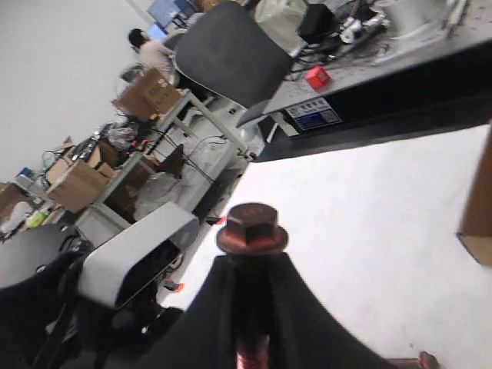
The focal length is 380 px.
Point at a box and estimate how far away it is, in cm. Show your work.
Position in the image: (75, 190)
Edge pixels: (64, 206), (90, 167)
Size in the image = √((90 - 64)² + (206 - 167)²) = 47 px
True size ≈ 29.5 cm
Depth = focal length · true size / size in the image = 380 · 29.5 / 47 = 238.5 cm
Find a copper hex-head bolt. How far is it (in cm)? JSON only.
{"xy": [251, 232], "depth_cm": 9.4}
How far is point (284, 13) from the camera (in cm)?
219.4
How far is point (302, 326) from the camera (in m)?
0.078
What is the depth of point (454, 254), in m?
0.388
